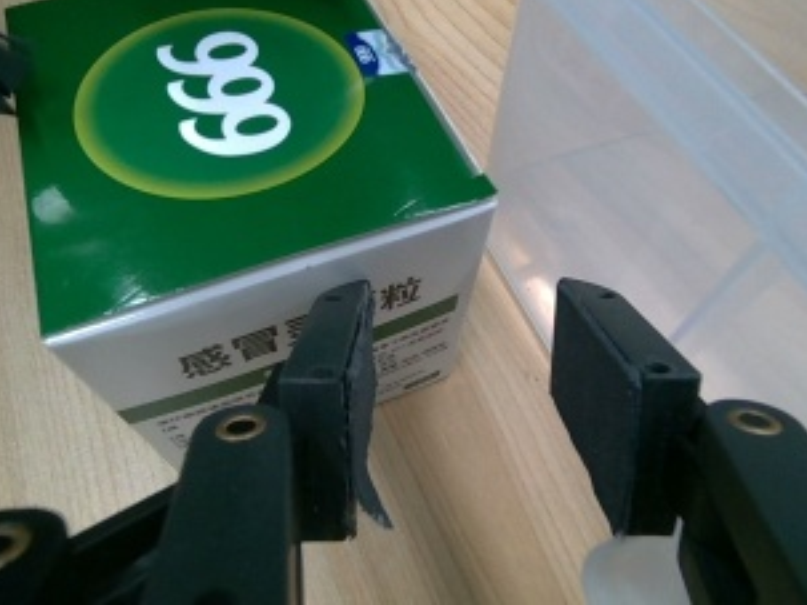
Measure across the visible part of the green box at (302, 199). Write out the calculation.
True size: about 7.2 cm
Edge pixels: (34, 241), (479, 173)
Apparent size = sqrt((479 - 34)^2 + (241 - 173)^2) = 450 px
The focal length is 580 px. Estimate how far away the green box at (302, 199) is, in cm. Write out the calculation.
Depth = focal length * true size / apparent size = 580 * 7.2 / 450 = 9.3 cm
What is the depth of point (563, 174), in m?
0.155
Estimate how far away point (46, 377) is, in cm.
15.8
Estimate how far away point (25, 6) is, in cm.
12.2
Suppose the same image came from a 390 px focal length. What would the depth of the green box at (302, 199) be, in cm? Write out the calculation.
Depth = focal length * true size / apparent size = 390 * 7.2 / 450 = 6.2 cm
